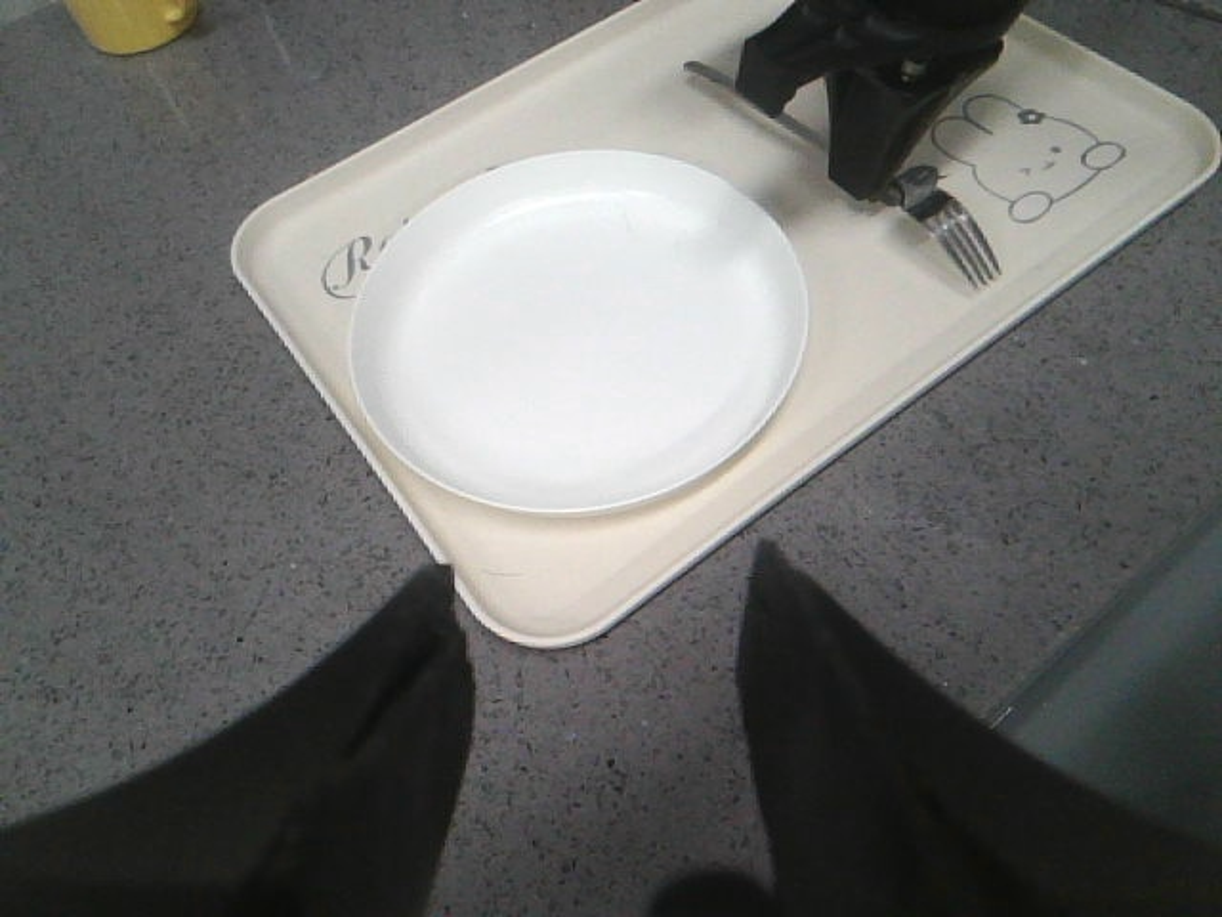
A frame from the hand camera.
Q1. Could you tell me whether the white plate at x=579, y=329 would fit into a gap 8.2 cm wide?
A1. No.

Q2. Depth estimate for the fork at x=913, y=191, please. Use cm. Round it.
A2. Measured from the camera, the fork at x=913, y=191 is 40 cm away.

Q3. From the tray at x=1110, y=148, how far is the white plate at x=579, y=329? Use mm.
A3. Taking depth into account, the tray at x=1110, y=148 and the white plate at x=579, y=329 are 249 mm apart.

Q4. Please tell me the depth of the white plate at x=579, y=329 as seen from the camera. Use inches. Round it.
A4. The white plate at x=579, y=329 sits 15 in from the camera.

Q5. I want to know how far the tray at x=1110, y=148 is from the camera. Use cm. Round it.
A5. The tray at x=1110, y=148 is at a depth of 42 cm.

